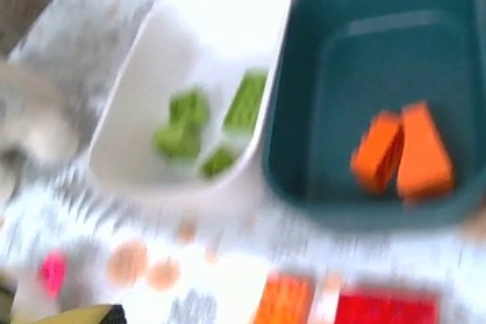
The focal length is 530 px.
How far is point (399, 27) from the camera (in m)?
0.505
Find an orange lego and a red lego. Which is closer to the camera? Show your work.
Orange lego: pixel (376, 155), depth ≈ 39.6 cm
Red lego: pixel (400, 321), depth ≈ 33.4 cm
Compare the depths: 33.4 < 39.6
Closer to the camera: red lego
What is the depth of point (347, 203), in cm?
41.6
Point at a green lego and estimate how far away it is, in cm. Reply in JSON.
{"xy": [240, 119], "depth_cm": 48.5}
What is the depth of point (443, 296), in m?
0.357
